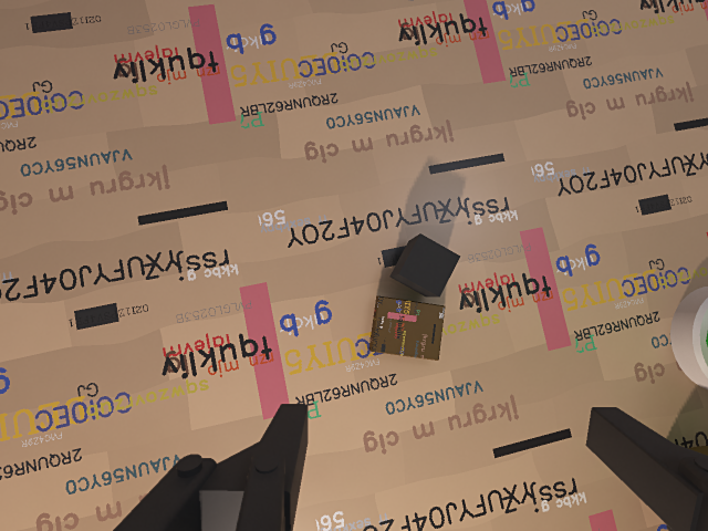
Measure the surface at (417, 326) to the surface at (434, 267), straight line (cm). 4.8
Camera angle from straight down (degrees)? 7
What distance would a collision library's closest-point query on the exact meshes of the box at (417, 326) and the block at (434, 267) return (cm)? 0.5
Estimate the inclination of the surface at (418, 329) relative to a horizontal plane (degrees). 0
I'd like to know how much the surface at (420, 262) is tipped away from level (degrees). 0
